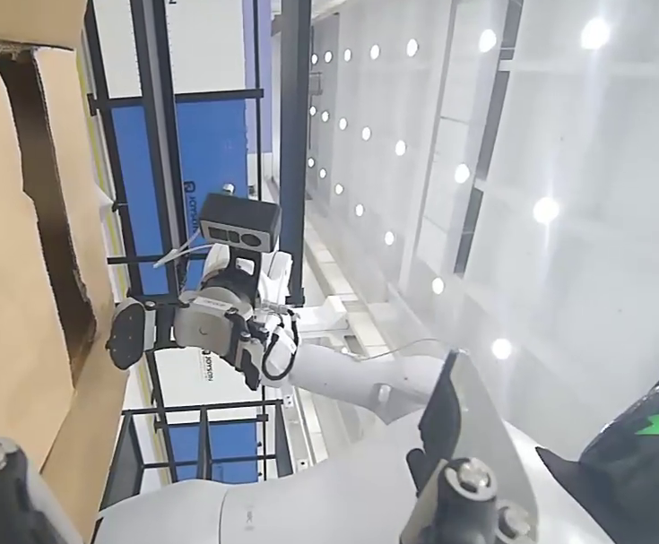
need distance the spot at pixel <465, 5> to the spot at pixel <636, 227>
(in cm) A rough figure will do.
approx 316 centimetres

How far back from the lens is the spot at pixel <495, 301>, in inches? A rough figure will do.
219 inches from the camera.

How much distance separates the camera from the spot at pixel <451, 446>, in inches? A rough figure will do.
Roughly 4 inches.

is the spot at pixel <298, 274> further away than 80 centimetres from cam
Yes

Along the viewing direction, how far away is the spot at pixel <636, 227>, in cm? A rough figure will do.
Looks like 456 centimetres.

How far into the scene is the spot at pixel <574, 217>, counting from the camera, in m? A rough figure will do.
4.95 metres or so.

